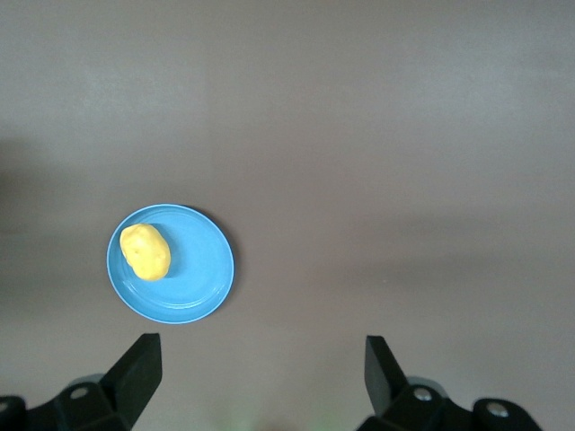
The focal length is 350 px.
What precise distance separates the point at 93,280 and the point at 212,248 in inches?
8.23

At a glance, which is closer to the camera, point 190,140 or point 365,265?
point 190,140

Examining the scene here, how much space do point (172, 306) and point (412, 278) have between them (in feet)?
1.314

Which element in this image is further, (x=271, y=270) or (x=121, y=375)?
(x=271, y=270)

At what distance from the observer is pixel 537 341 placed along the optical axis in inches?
23.25

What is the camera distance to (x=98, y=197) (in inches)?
21.33

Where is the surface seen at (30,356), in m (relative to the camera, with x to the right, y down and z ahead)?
(-0.448, 0.241, 0.596)

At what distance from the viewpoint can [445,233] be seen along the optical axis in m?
0.555

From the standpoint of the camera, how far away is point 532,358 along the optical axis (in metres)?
0.597

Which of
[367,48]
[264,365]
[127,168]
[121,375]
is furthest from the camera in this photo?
[264,365]

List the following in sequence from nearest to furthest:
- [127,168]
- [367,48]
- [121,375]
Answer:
[121,375]
[367,48]
[127,168]

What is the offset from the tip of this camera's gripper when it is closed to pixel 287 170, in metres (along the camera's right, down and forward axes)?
(0.008, -0.132, 0.371)

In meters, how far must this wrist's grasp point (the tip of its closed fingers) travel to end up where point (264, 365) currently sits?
0.483

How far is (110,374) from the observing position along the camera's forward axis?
0.380ft

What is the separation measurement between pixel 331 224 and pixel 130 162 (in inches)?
12.79

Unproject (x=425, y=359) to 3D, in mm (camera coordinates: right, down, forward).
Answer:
(235, 248, 599)

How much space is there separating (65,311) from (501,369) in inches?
29.83

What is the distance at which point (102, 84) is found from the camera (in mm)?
508

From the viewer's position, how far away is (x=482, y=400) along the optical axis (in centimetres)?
10.2

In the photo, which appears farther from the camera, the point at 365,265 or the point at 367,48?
the point at 365,265

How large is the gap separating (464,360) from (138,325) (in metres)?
0.563

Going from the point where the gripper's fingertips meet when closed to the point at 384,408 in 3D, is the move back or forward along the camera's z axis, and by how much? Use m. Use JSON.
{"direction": "back", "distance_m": 0.047}

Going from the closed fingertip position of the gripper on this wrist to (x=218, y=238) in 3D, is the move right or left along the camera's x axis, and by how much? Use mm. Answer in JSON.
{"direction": "left", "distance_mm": 100}

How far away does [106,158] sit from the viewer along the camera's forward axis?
1.739 feet

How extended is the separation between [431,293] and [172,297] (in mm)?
430

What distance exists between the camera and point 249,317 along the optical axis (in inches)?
22.97

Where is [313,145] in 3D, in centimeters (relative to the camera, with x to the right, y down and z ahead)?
(3.5, -10.8, 52.8)
